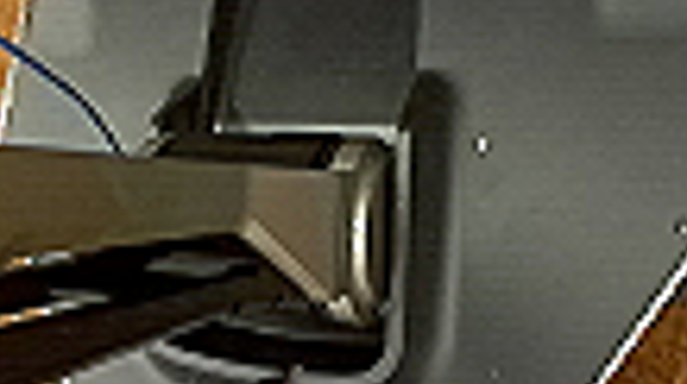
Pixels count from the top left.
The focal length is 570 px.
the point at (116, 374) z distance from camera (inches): 19.2
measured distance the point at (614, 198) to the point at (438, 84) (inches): 5.7
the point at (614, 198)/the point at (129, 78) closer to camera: point at (614, 198)
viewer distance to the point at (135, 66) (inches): 20.5
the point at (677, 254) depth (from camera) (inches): 13.6
